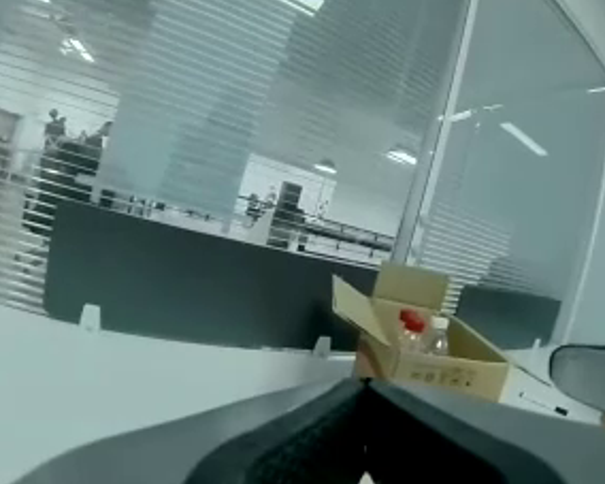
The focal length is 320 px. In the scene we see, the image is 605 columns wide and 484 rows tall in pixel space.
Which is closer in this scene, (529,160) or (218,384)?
(218,384)

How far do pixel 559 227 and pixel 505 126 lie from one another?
63.5 centimetres

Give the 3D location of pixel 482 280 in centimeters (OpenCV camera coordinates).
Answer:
(66.0, 15.3, 106.8)

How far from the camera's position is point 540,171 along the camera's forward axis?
1098 mm

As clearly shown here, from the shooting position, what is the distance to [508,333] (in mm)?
1133

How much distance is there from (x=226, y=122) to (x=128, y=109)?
0.218m

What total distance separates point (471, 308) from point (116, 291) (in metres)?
1.051

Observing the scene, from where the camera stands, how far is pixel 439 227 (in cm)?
94.9

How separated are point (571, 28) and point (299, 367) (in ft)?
6.360

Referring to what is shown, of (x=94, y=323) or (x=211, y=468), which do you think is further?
(x=94, y=323)

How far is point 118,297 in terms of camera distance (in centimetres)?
64.1

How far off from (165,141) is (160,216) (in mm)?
165

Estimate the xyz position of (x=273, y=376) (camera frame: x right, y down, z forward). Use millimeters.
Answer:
(-66, 287, 675)

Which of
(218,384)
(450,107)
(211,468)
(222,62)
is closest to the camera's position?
(211,468)

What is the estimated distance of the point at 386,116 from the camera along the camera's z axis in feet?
2.733

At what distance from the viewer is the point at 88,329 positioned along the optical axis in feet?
2.027

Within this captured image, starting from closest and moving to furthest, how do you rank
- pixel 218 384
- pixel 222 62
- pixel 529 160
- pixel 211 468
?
pixel 211 468
pixel 218 384
pixel 222 62
pixel 529 160

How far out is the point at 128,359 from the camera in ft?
1.909

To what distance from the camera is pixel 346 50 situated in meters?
0.755

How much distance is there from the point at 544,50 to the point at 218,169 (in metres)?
1.420

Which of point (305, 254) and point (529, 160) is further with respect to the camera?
point (529, 160)

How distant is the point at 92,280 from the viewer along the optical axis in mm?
616

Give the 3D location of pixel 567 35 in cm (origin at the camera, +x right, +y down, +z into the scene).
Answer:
(126.6, -101.6, 104.8)
